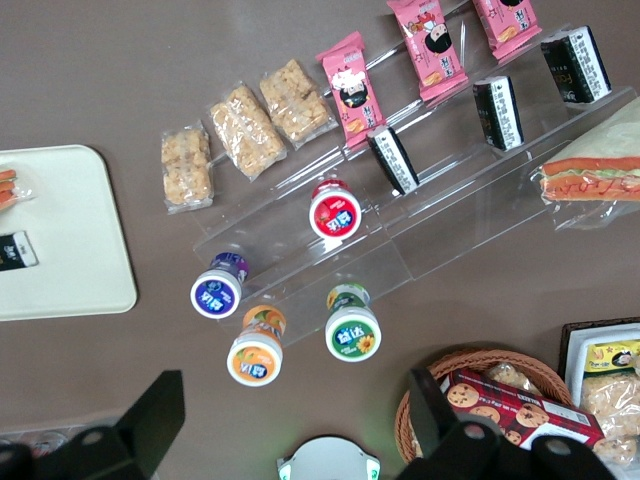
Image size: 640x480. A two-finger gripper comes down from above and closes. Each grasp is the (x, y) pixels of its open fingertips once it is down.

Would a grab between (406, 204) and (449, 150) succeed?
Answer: No

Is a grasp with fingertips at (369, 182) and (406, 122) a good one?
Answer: Yes

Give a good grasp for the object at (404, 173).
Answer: [[371, 170], [411, 146]]

